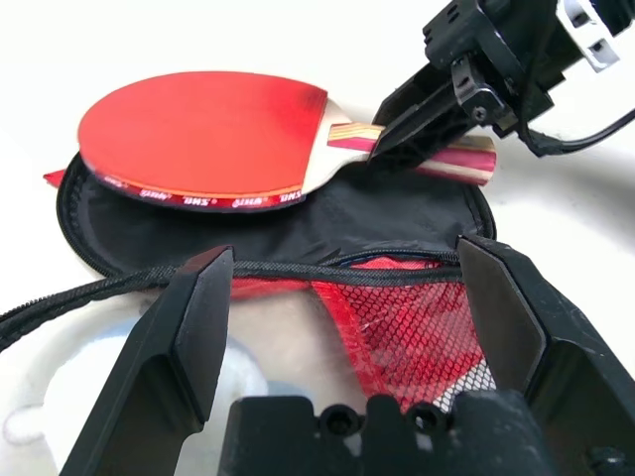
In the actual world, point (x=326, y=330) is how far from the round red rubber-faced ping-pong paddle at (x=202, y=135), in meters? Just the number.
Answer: 0.150
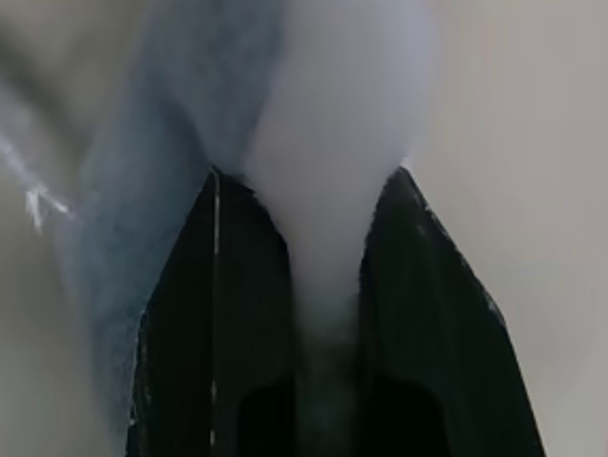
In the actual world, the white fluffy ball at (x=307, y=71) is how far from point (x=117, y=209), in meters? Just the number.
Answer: 0.041
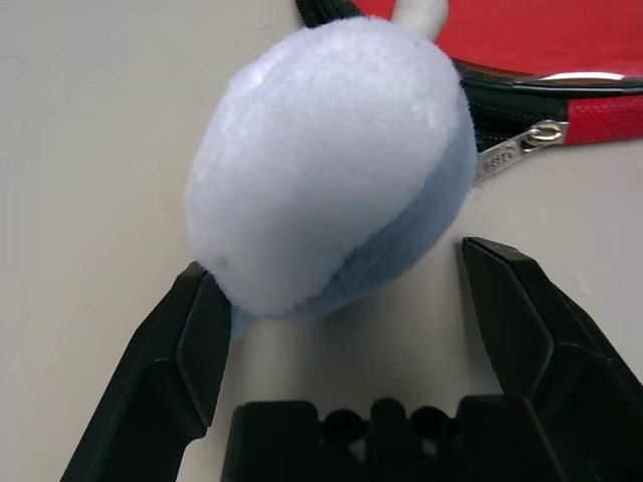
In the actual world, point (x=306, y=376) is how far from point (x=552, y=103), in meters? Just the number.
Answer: 0.116
